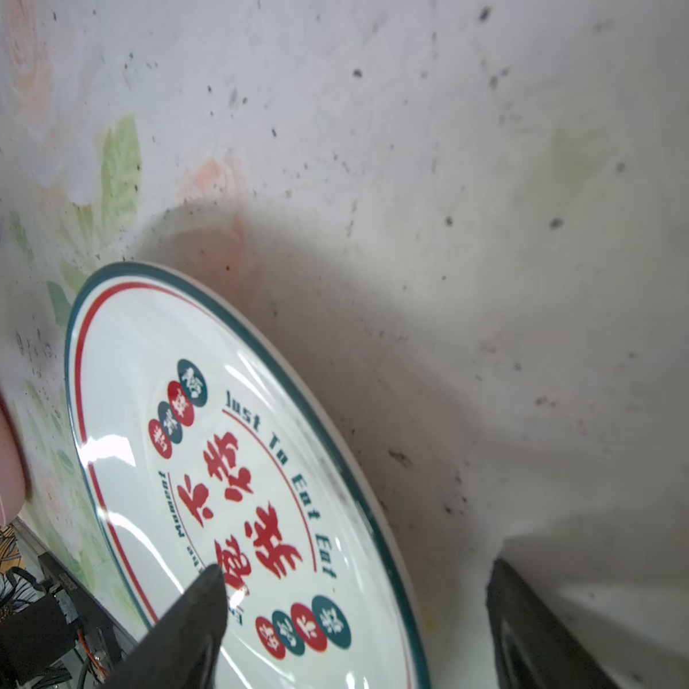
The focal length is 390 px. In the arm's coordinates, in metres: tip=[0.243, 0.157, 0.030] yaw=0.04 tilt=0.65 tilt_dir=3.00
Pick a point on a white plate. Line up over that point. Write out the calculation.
White plate: at (216, 457)
Going straight down, the gripper lands at: (405, 526)
Error right in the image ≈ -0.072 m
Error up in the image ≈ 0.000 m
Image right, in the arm's axes = (cos(yaw), sin(yaw)) = (cos(0.04), sin(0.04)) = (0.999, 0.040)
Image up, in the arm's axes = (-sin(yaw), cos(yaw)) = (-0.040, 0.999)
Move = error right × image right + error up × image up = -0.072 × (0.999, 0.040) + 0.000 × (-0.040, 0.999) = (-0.072, -0.003) m
Goal = tip + move = (0.243, 0.157) + (-0.072, -0.003) = (0.171, 0.154) m
Length of the move = √((-0.072)² + (-0.003)²) = 0.072 m
Lined up before the move (within 0.02 m)? 0.072 ≥ 0.02, so no
